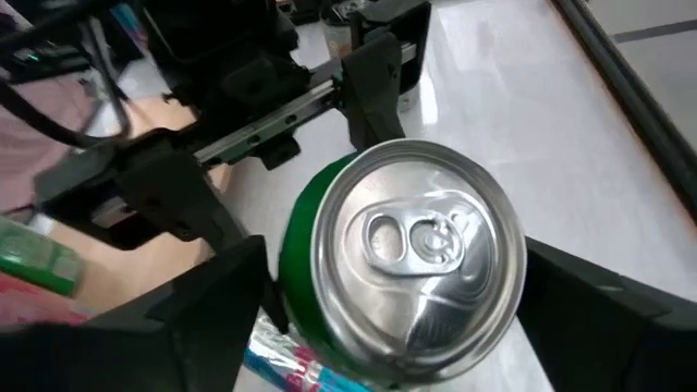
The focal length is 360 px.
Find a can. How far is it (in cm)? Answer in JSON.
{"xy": [403, 260], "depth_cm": 8.6}
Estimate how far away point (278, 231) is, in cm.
37.6
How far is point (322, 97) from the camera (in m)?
0.163
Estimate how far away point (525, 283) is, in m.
0.094
